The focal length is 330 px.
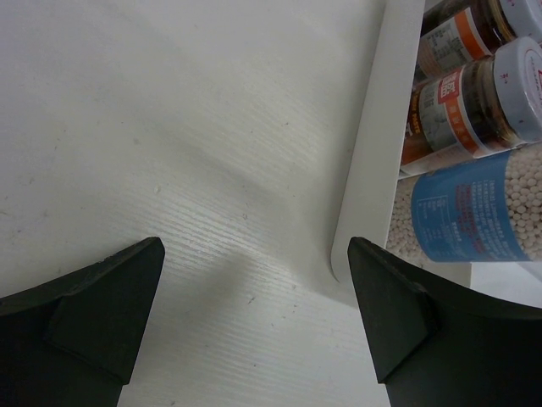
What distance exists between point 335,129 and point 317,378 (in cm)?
16.2

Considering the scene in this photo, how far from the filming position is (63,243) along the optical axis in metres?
0.135

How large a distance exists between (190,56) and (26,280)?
13.5cm

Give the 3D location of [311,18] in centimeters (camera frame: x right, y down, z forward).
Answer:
(3.4, -13.9, 23.9)

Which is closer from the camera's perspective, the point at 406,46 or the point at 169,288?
the point at 169,288

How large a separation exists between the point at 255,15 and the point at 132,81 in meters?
0.099

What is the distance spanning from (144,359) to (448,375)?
0.399 feet

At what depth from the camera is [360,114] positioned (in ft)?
0.821

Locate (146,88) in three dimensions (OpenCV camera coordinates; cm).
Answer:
(-5.9, -6.0, 16.5)

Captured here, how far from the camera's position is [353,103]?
0.249m

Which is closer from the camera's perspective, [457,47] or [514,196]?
[514,196]

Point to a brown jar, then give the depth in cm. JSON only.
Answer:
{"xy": [474, 102], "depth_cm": 19.3}

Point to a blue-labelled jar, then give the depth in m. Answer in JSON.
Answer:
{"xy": [474, 208], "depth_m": 0.166}

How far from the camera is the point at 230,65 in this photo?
195 mm

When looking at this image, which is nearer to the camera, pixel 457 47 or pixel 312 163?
pixel 312 163

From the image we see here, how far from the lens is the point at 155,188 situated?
0.522ft

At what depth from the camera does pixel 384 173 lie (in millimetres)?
198

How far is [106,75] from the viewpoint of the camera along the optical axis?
0.511 feet

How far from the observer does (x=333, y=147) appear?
22.9 centimetres
